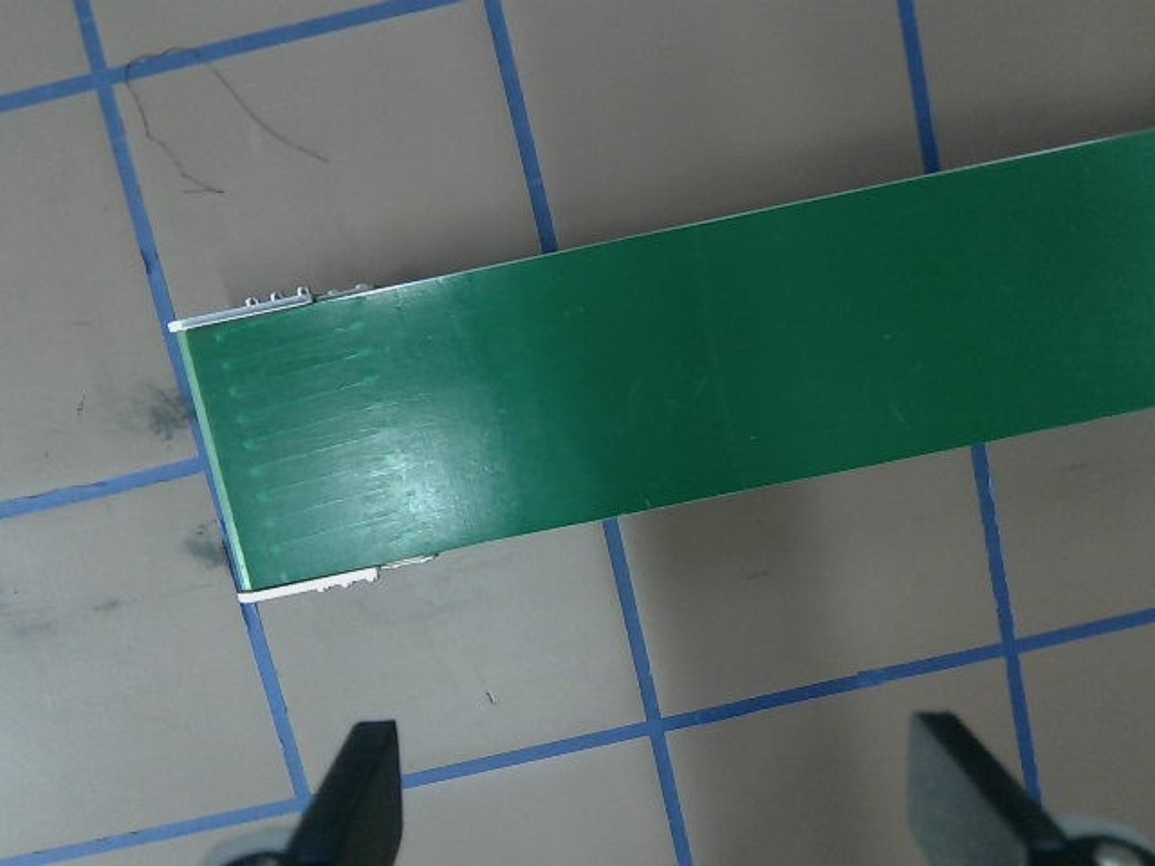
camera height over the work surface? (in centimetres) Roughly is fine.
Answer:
The camera is at 53 cm.
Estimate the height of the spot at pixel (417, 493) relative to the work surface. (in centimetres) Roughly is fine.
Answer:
Its height is 7 cm.
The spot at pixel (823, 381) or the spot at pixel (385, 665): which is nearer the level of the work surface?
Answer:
The spot at pixel (385, 665) is lower.
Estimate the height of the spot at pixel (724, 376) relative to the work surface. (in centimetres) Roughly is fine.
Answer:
It's 8 cm up.
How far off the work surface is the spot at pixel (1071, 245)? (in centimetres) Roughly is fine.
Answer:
Its height is 8 cm.
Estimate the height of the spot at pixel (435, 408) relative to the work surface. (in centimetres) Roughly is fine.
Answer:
It's 7 cm up.
